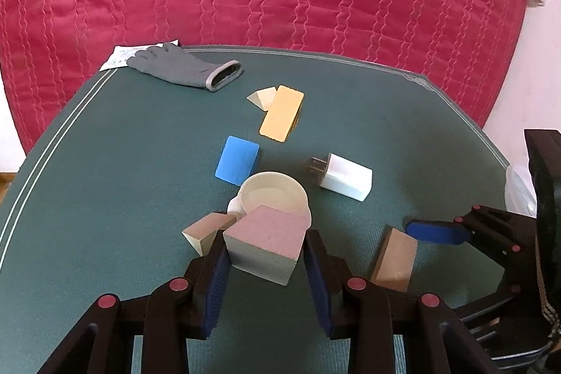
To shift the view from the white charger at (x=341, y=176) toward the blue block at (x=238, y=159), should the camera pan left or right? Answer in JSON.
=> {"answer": "left"}
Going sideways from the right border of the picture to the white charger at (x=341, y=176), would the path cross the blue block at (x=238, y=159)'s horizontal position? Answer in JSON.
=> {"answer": "no"}
